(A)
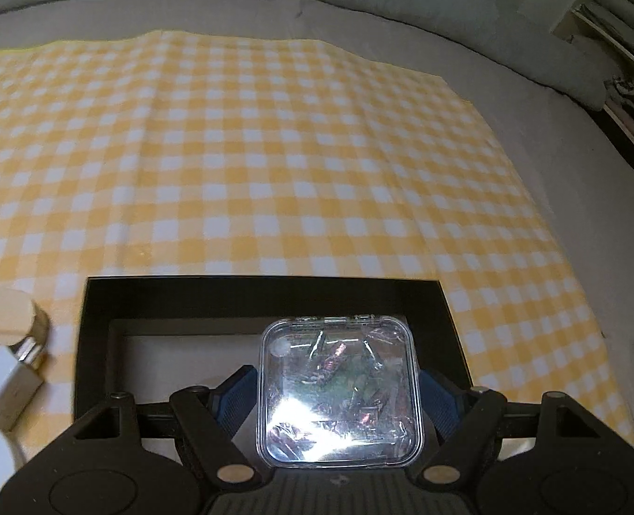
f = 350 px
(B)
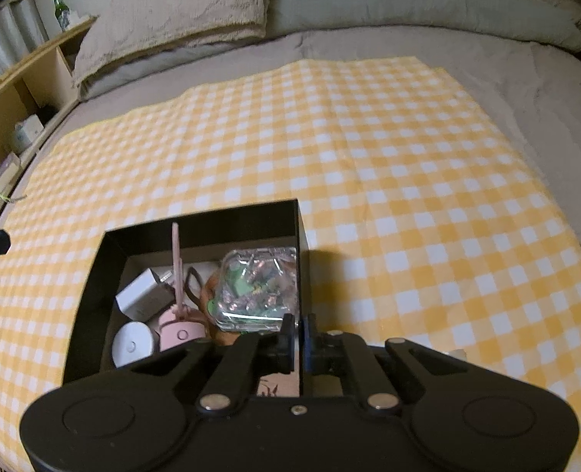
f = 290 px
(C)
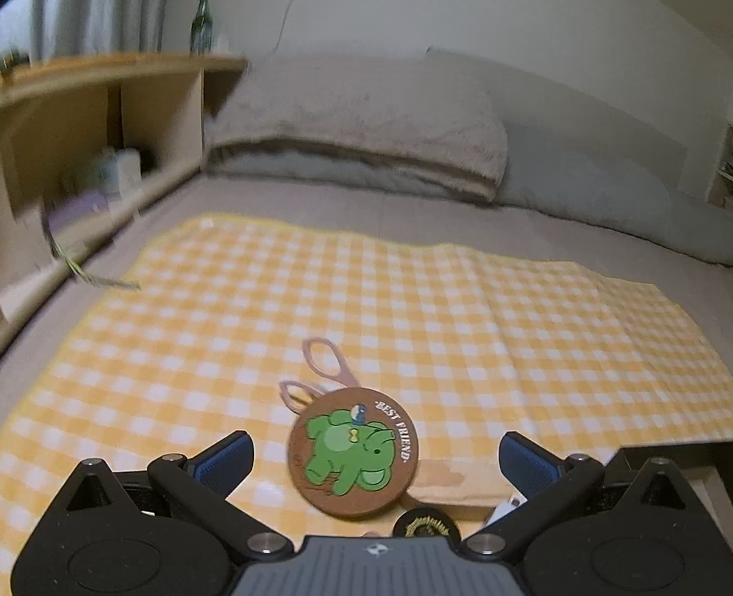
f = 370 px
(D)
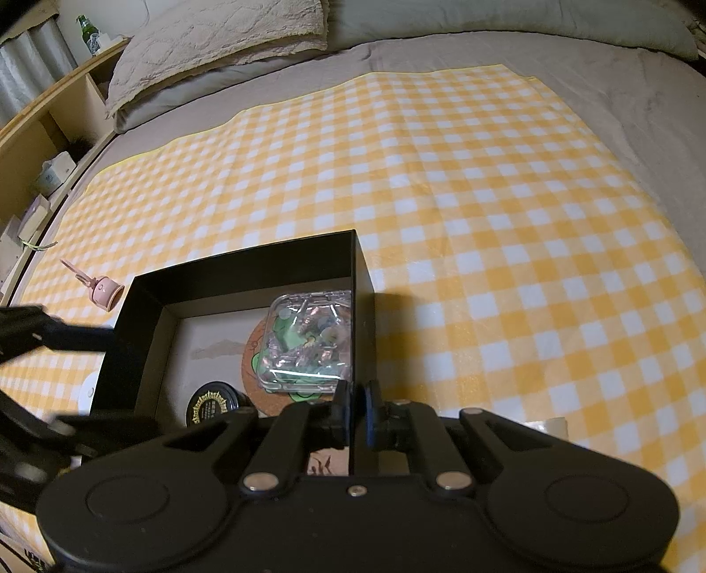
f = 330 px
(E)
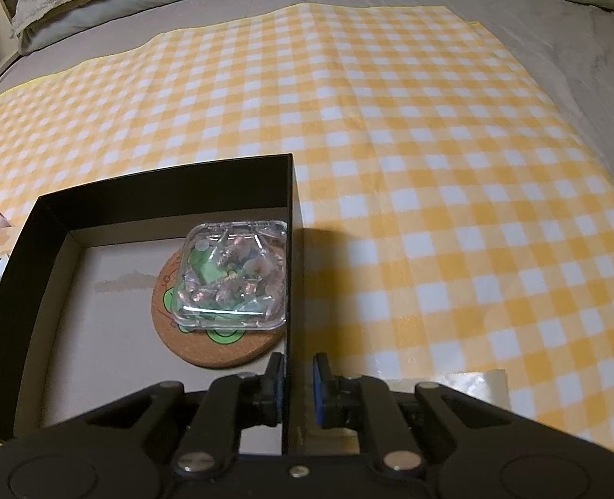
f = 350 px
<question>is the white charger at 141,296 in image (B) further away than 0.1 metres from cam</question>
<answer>Yes.</answer>
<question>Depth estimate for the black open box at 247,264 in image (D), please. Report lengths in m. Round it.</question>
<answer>0.22</answer>
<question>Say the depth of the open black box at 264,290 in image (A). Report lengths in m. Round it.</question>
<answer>0.18</answer>
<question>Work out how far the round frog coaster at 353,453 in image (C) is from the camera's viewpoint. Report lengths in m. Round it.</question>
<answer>0.24</answer>
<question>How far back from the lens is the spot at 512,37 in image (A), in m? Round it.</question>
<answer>0.81</answer>
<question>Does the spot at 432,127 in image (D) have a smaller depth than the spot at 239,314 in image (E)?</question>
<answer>No.</answer>
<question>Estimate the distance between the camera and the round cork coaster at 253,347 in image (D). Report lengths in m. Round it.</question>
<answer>0.24</answer>
